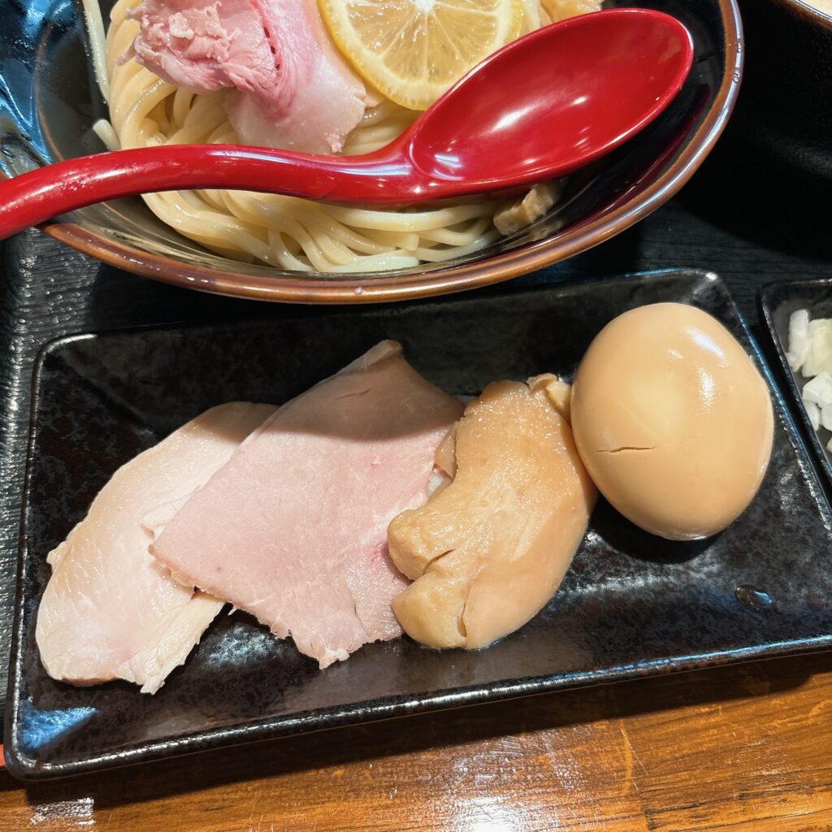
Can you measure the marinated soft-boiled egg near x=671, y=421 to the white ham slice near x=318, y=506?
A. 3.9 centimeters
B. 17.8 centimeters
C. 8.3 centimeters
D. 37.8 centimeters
C.
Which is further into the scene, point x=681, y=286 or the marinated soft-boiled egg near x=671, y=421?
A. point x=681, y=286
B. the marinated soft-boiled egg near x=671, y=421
A.
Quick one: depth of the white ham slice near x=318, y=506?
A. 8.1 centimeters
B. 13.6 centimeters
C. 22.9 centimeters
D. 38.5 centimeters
C.
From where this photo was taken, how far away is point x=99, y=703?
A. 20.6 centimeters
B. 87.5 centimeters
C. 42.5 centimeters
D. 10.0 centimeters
A.
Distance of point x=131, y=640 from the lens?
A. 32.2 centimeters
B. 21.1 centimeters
B.
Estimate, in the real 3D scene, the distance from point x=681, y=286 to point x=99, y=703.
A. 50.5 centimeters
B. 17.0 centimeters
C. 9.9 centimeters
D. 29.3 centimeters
B.
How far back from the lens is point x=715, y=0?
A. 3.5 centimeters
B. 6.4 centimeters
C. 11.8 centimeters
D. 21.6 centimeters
D.
